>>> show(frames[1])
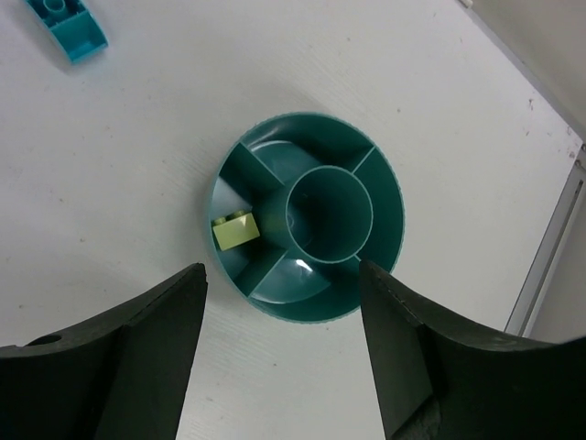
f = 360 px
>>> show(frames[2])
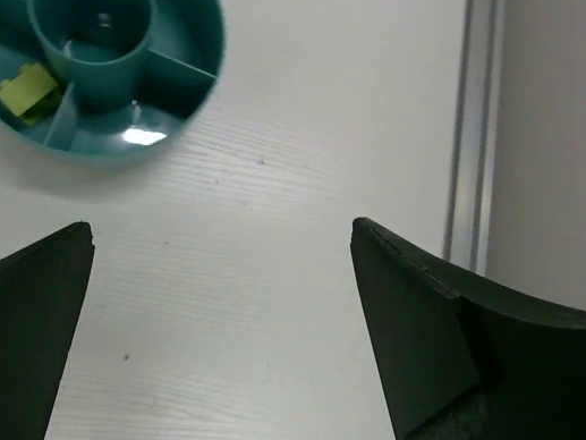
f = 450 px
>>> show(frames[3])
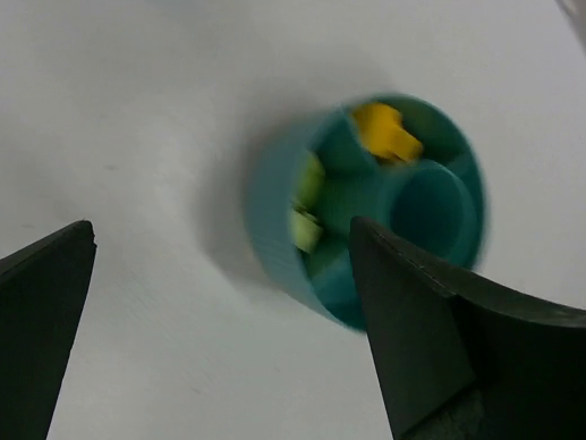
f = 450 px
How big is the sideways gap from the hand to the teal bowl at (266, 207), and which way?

0.024 meters right

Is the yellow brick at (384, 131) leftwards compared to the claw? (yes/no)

no

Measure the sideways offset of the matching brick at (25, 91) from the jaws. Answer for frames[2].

0.121 meters left

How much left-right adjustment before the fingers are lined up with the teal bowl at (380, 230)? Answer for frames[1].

0.077 meters right

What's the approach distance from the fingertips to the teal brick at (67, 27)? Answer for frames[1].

~0.188 meters

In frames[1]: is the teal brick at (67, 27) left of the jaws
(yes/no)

yes

